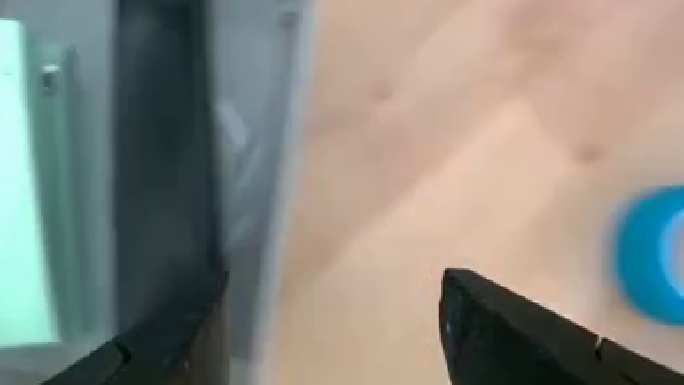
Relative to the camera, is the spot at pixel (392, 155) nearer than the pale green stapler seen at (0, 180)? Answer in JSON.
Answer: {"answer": false}
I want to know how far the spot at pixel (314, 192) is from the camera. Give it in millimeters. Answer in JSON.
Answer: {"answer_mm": 247}
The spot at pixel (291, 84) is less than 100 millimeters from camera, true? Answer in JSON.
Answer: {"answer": false}
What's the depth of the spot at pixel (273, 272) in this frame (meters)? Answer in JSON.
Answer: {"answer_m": 0.23}
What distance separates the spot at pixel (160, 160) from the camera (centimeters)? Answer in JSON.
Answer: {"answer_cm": 18}
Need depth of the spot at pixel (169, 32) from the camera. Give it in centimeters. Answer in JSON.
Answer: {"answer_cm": 19}
